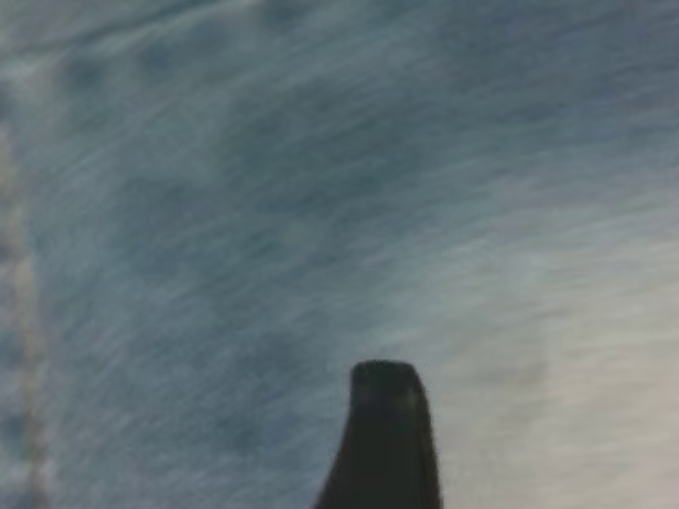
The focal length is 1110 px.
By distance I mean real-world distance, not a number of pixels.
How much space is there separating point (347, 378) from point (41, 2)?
9.2cm

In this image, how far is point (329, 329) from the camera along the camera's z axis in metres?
0.21

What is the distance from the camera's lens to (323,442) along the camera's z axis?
0.22m

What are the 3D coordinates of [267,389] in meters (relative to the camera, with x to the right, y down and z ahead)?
(-0.014, 0.026, 0.220)

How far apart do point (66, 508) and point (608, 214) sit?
12.6 cm

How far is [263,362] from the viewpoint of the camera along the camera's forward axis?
8.60 inches

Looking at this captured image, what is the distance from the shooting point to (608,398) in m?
0.21

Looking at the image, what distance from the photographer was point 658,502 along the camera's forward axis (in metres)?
0.21

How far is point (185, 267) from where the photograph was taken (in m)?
0.22

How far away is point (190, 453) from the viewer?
22.7cm

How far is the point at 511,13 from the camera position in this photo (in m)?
0.20

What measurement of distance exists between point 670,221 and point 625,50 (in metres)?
0.03

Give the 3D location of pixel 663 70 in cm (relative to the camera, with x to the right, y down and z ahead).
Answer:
(5.6, -3.2, 19.8)

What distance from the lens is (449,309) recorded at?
0.21 m

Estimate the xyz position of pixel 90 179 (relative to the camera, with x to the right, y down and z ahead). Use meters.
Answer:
(-0.048, -0.015, 0.215)

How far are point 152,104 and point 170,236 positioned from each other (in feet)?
0.09

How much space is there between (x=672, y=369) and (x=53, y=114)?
124 millimetres

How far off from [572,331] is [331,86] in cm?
6.3
